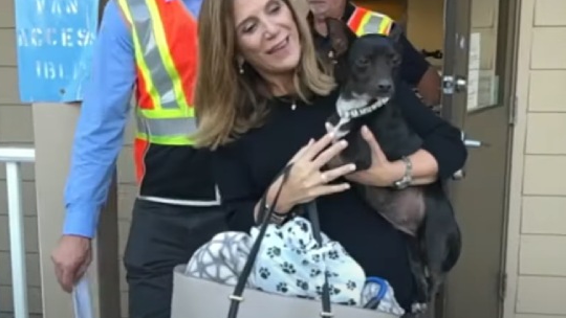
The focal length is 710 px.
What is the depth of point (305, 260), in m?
1.260
